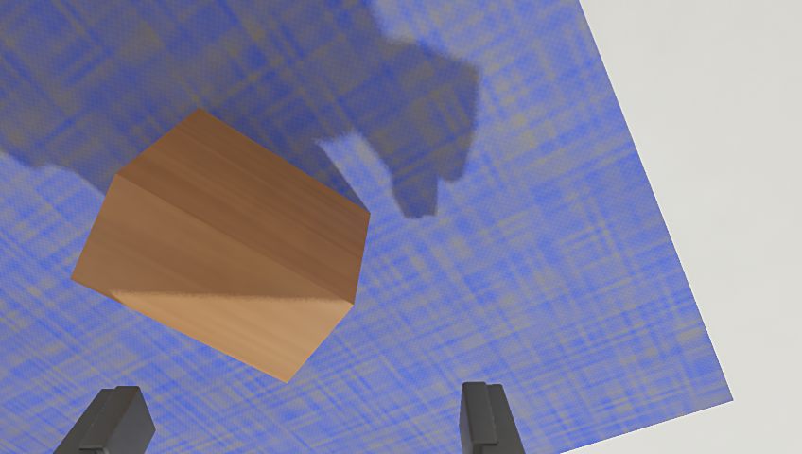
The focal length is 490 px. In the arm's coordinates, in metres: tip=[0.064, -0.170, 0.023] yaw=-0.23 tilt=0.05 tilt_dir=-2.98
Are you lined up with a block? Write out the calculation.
Block: pixel (227, 246)
Going straight down, the gripper lands at: (340, 263)
Offset right in the picture ~ -0.020 m
Offset up in the picture ~ 0.043 m
Picture right, in the arm's axes = (cos(yaw), sin(yaw)) = (cos(-0.23), sin(-0.23)) = (0.974, -0.228)
Picture up, in the arm's axes = (-sin(yaw), cos(yaw)) = (0.228, 0.974)
Move = offset right * picture right + offset up * picture up = -0.020 * (0.974, -0.228) + 0.043 * (0.228, 0.974) = (-0.010, 0.046) m
New position = tip + move = (0.064, -0.170) + (-0.010, 0.046) = (0.054, -0.124) m
Distance to move = sqrt((-0.010)**2 + 0.046**2) = 0.047 m
Lined up (within 0.02 m)? 0.047 >= 0.02, so no
